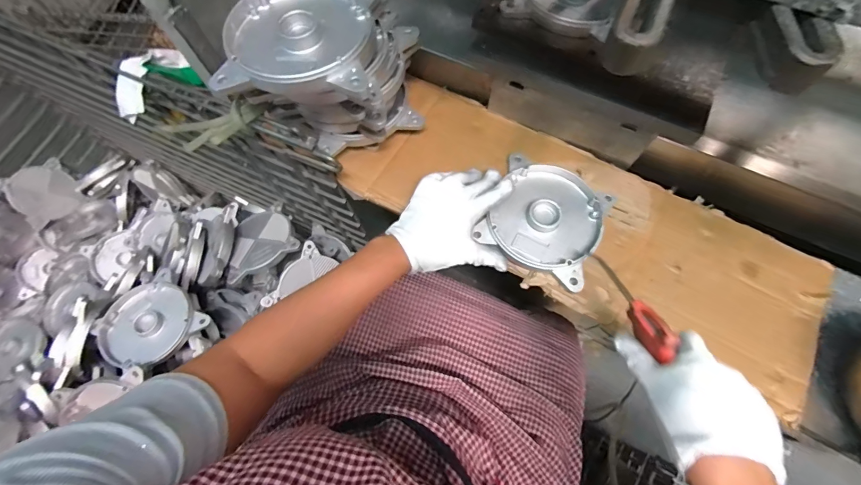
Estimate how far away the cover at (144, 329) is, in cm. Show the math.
Opposite edges: (104, 360), (187, 293)
True span ≈ 17.4 cm
Span in pixels = sqrt((187 - 104)^2 + (360 - 293)^2) = 107 px
Focal length ≈ 370 px
Distance from the camera = focal length * true span / span in pixels = 370 * 17.4 / 107 = 60.2 cm
